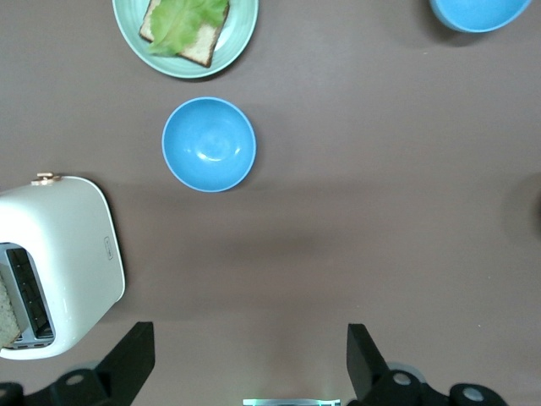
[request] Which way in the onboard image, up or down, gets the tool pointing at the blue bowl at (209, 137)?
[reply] Up
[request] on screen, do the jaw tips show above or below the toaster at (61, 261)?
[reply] Below
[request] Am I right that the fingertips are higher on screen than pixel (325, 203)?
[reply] No
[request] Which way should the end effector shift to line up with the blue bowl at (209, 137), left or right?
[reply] Left
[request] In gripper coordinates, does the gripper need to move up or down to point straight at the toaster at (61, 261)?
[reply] Down
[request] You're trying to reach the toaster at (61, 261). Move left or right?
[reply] Left
